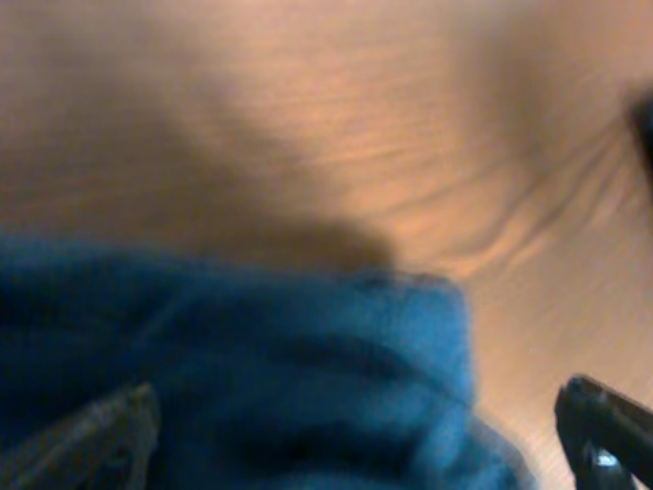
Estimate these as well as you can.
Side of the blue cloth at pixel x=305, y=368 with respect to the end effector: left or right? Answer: From what I can see, left.
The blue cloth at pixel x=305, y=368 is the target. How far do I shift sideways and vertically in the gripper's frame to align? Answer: It's 16 millimeters to the left and 25 millimeters down in the gripper's frame.
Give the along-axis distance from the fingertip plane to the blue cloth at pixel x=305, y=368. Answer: Looks like 39 millimeters.
